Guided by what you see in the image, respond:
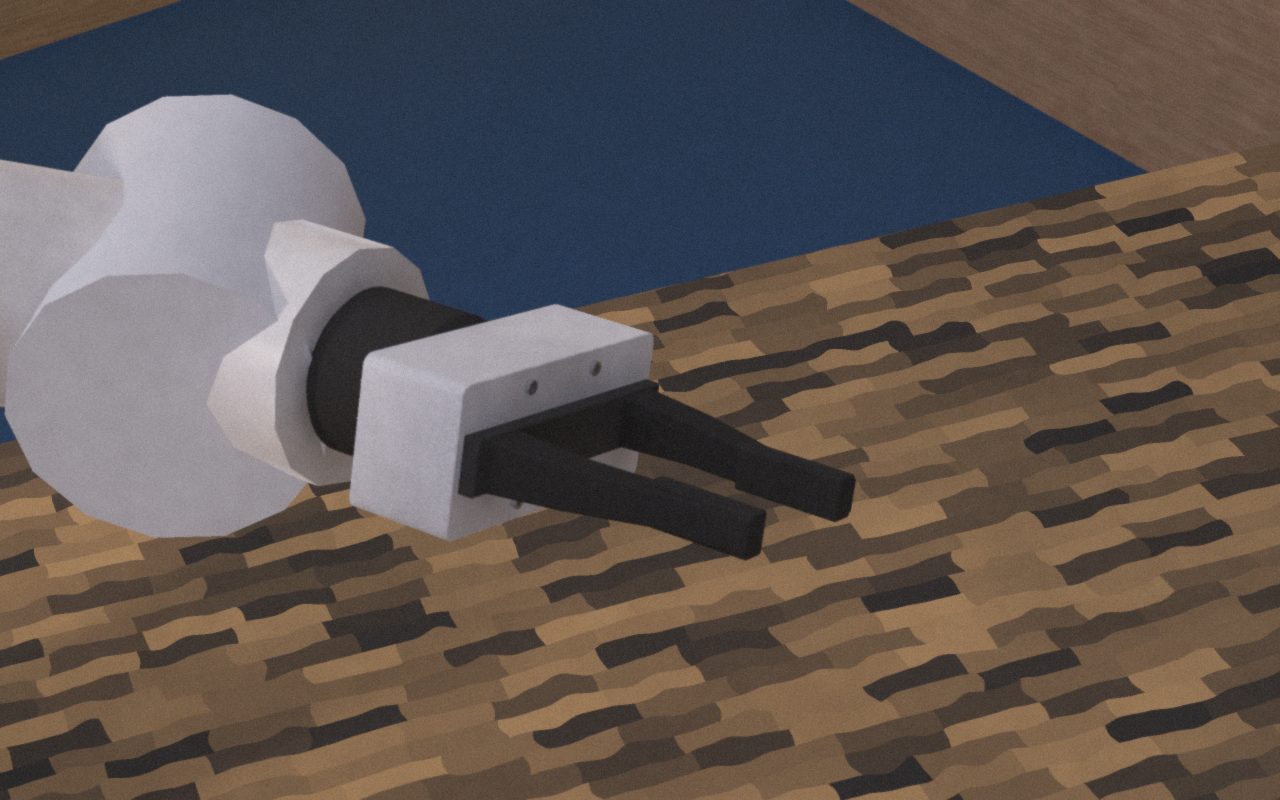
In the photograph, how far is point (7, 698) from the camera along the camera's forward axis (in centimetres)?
113.6

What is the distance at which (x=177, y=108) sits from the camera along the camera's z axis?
3.124ft

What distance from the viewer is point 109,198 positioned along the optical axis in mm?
904

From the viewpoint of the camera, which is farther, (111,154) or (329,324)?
(111,154)

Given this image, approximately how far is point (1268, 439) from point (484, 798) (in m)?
0.40

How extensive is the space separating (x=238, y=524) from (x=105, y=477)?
45mm

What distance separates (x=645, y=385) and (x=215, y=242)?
14.3cm

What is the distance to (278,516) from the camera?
4.033ft

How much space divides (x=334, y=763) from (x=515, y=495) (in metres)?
0.31

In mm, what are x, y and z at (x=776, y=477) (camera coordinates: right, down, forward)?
(41, 23, 851)

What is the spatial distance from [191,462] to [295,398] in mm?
48

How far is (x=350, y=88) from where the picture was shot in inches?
133.75

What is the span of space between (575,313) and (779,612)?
0.950 ft

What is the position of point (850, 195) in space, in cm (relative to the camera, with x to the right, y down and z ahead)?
(23.5, -22.8, 315.3)

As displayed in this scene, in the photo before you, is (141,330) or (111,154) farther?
(111,154)

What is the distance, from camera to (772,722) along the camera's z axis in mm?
1109

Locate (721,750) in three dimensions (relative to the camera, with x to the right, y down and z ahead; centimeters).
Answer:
(3.2, 13.6, 109.6)

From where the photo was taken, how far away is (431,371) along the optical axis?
829mm

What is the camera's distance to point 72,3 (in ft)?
11.53

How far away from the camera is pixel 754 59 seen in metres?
3.42
